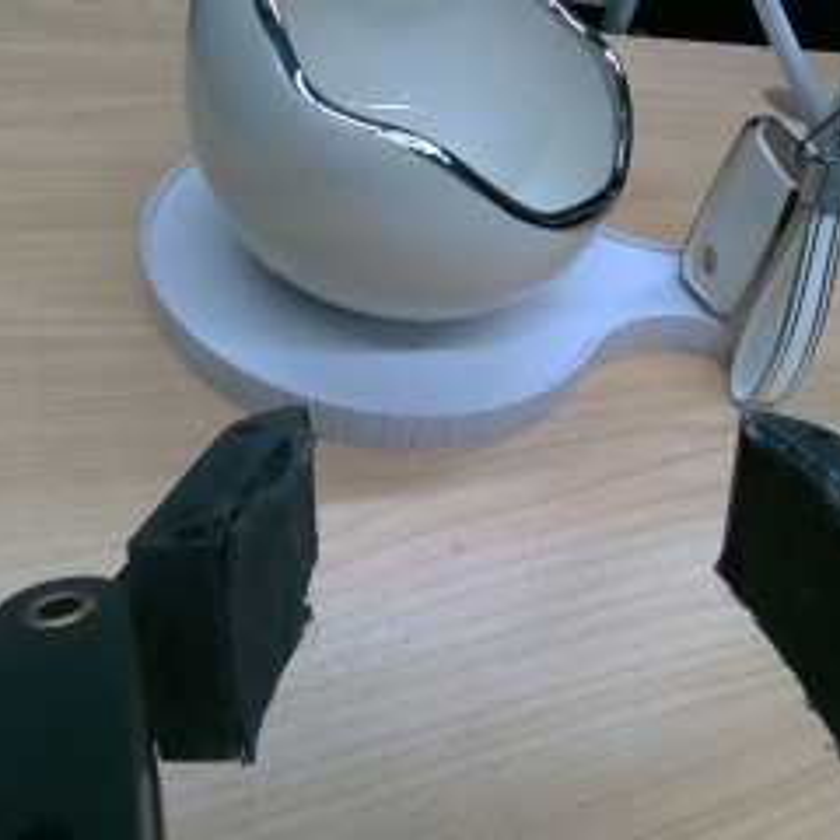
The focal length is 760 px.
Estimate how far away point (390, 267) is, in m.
0.201
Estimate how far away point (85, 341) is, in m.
0.237
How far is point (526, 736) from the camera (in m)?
0.184
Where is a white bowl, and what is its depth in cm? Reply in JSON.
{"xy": [428, 162], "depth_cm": 18.1}
